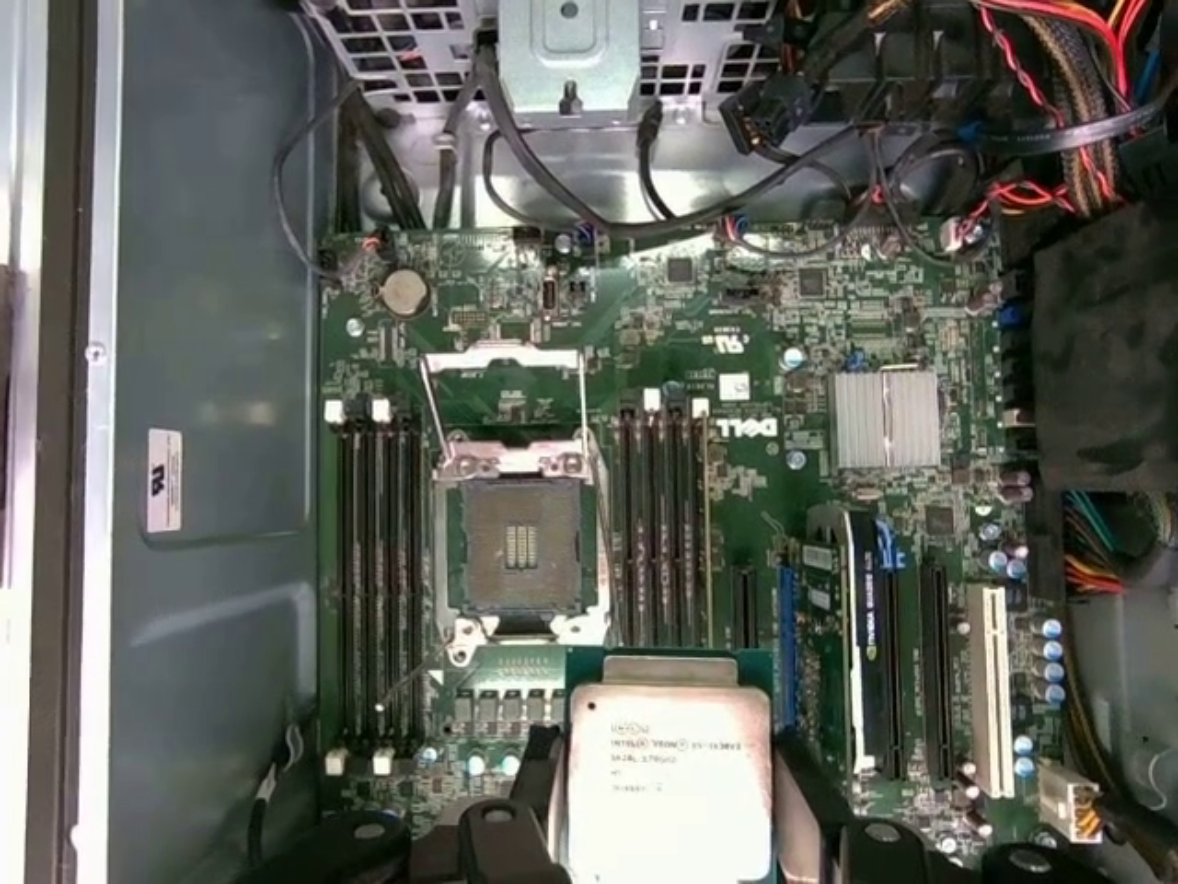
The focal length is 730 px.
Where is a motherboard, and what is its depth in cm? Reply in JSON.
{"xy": [599, 442], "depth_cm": 32.1}
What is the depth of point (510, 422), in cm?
32.3
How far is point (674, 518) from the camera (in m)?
0.315
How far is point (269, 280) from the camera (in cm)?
28.3
